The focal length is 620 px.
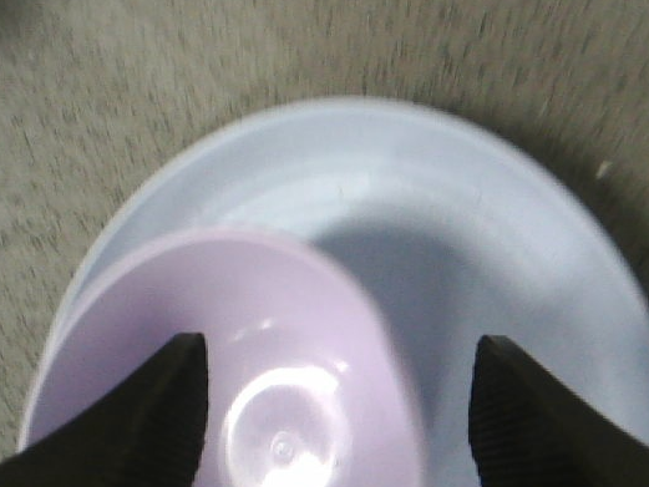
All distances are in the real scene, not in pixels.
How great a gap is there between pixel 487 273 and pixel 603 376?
46 mm

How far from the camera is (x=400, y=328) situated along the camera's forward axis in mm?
215

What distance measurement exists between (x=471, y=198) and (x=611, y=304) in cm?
5.4

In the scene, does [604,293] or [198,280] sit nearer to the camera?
[604,293]

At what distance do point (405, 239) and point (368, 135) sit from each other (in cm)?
4.0

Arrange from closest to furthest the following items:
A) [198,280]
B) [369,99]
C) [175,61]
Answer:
[198,280]
[369,99]
[175,61]

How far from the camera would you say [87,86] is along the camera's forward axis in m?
0.281

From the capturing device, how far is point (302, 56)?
0.267 m

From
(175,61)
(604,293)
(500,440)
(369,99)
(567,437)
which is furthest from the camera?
(175,61)

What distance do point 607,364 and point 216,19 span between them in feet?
0.685

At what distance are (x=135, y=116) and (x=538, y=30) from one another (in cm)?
17.4

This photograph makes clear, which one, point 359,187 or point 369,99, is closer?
point 359,187

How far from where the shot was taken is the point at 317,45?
26.6 centimetres

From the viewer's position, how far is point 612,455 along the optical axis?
0.252 ft

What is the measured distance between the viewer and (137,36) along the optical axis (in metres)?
0.279

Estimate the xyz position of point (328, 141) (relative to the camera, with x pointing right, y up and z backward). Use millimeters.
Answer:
(1, 37, -223)

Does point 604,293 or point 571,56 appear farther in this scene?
point 571,56

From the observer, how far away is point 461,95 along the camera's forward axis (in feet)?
0.788

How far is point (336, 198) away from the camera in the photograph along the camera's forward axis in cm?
22.6

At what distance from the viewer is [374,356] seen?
0.192m

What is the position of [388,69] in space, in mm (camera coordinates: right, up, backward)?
(27, 73, -255)

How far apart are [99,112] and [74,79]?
0.071 ft

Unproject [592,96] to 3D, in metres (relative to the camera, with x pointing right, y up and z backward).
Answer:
(0.098, 0.054, -0.222)
